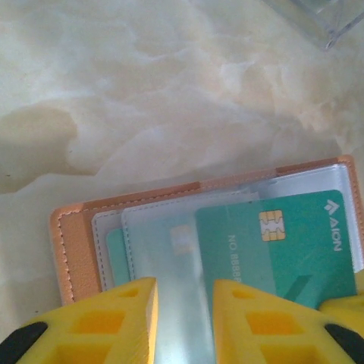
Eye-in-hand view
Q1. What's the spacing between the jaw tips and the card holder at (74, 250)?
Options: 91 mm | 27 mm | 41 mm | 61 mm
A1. 41 mm

